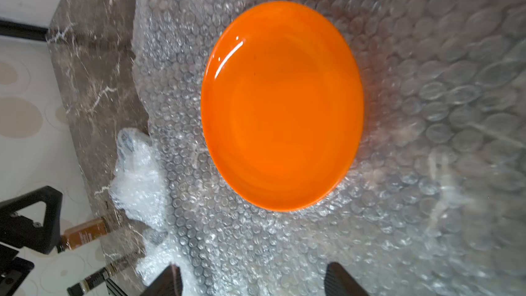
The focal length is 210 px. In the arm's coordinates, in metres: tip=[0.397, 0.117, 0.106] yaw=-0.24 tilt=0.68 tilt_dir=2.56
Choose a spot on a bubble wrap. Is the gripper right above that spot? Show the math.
Bubble wrap: at (431, 221)
Where the gripper would land: (326, 198)
Offset right in the picture: about 0.065 m
Offset up in the picture: about 0.004 m
Picture right, in the arm's axes = (cos(yaw), sin(yaw)) = (cos(-0.24), sin(-0.24)) = (0.971, -0.238)
Picture up, in the arm's axes = (-sin(yaw), cos(yaw)) = (0.238, 0.971)
Move = offset right * picture right + offset up * picture up = 0.065 * (0.971, -0.238) + 0.004 * (0.238, 0.971) = (0.064, -0.012) m
Goal = tip + move = (0.397, 0.117) + (0.064, -0.012) = (0.461, 0.105) m
Length of the move = sqrt(0.064^2 + (-0.012)^2) = 0.065 m
Lined up (within 0.02 m)? 0.065 >= 0.02, so no
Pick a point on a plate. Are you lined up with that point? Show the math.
Plate: at (281, 101)
Where the gripper would land: (326, 198)
Offset right in the picture: about -0.043 m
Offset up in the picture: about 0.071 m
Picture right, in the arm's axes = (cos(yaw), sin(yaw)) = (cos(-0.24), sin(-0.24)) = (0.971, -0.238)
Picture up, in the arm's axes = (-sin(yaw), cos(yaw)) = (0.238, 0.971)
Move = offset right * picture right + offset up * picture up = -0.043 * (0.971, -0.238) + 0.071 * (0.238, 0.971) = (-0.025, 0.079) m
Goal = tip + move = (0.397, 0.117) + (-0.025, 0.079) = (0.372, 0.196) m
Length of the move = sqrt((-0.025)^2 + 0.079^2) = 0.083 m
Lined up (within 0.02 m)? 0.083 >= 0.02, so no
